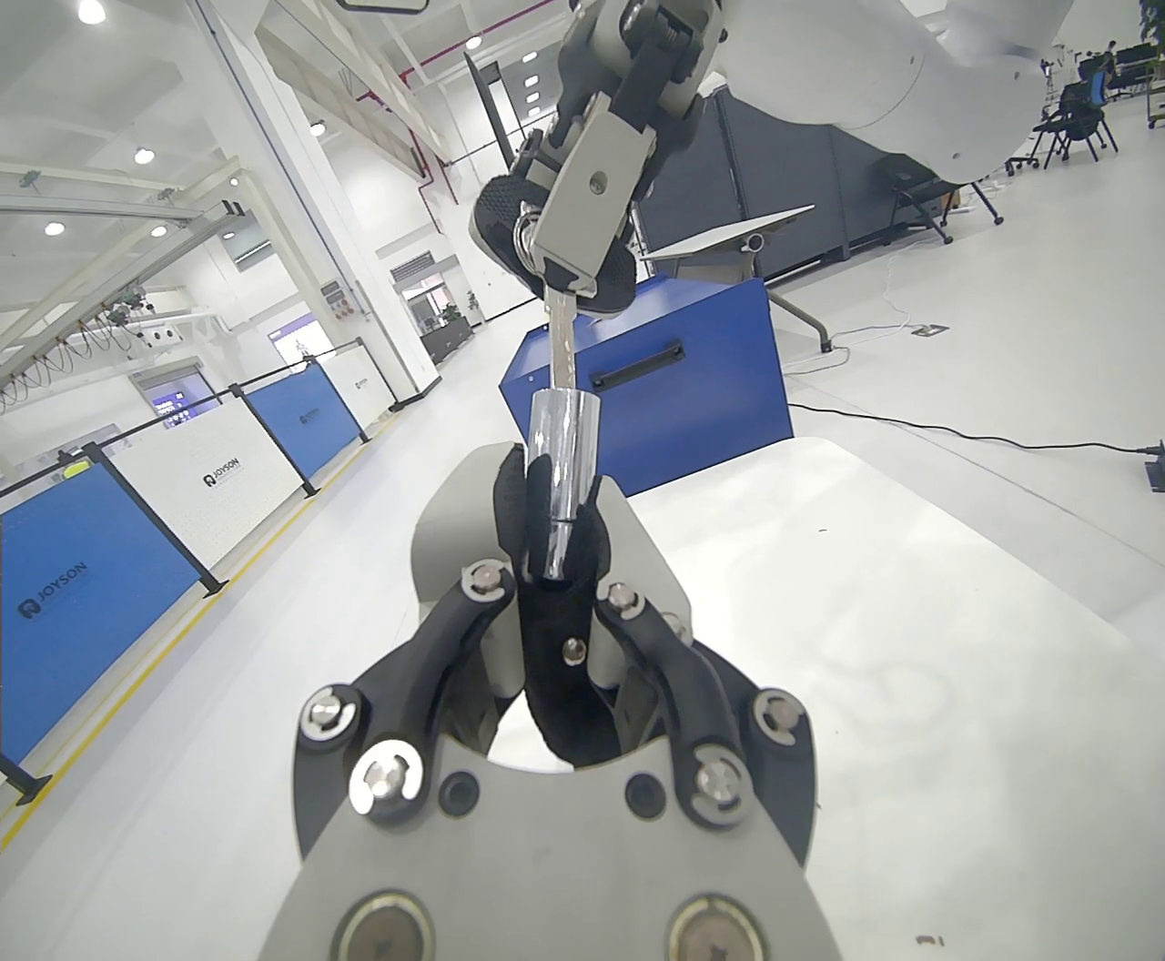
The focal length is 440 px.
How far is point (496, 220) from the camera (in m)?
0.136
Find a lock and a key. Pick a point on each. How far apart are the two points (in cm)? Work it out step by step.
Lock: at (565, 453), depth: about 11.4 cm
Key: at (561, 343), depth: about 13.0 cm
Gap across the image: about 3.4 cm
Depth gap = 13.0 - 11.4 = 1.6 cm
Total distance = sqrt(gap across the image^2 + depth gap^2) = sqrt(3.4^2 + 1.6^2) = 3.8 cm
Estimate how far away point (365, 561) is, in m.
2.385
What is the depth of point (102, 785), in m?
1.554
